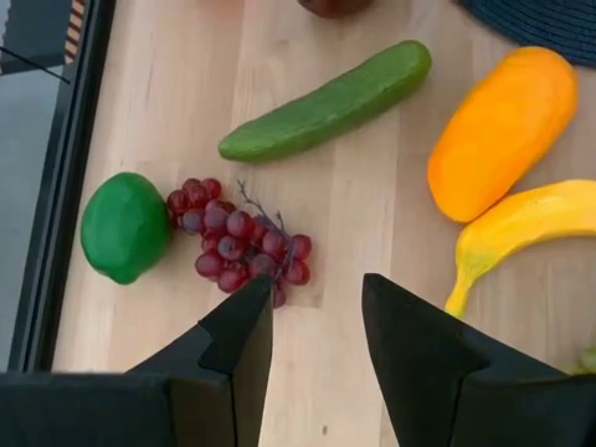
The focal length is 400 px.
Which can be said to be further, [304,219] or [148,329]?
[148,329]

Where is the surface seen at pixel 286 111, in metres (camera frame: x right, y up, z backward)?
(-0.009, 0.081, -0.292)

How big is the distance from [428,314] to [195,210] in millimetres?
230

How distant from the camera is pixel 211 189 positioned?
31.7cm

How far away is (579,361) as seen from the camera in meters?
0.23

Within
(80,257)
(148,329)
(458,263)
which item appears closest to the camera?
(458,263)

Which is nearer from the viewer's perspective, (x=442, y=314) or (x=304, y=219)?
(x=442, y=314)

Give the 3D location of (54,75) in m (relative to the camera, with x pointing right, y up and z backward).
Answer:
(-1.052, 0.640, -1.680)

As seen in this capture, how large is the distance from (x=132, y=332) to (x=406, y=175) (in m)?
0.26

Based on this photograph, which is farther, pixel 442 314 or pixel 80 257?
pixel 80 257

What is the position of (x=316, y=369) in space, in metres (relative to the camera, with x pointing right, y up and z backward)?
(0.012, -0.103, -0.284)

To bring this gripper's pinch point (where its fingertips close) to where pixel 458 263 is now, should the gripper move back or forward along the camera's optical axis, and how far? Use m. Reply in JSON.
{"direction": "forward", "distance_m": 0.141}

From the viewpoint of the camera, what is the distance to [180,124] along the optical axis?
1.187ft

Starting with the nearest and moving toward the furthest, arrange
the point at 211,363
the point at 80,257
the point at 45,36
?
the point at 211,363
the point at 80,257
the point at 45,36

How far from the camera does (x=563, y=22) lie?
0.893ft

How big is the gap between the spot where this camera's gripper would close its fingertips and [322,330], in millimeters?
187

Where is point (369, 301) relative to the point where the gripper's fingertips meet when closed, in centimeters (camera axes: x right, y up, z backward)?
(1.3, 0.1, 0.9)

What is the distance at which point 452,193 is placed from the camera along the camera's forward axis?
23.9 cm

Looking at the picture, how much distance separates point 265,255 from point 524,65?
0.632 ft

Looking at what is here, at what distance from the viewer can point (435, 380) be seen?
0.07 m

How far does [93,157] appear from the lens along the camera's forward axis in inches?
15.33

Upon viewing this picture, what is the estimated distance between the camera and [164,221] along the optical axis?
0.32 m

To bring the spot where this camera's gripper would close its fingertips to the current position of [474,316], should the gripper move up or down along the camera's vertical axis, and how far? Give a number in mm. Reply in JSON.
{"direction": "down", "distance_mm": 39}

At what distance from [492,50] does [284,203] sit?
18.2 centimetres

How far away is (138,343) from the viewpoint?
0.33 metres

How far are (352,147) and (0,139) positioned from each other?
201.8cm

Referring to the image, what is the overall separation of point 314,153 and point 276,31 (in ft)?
0.39
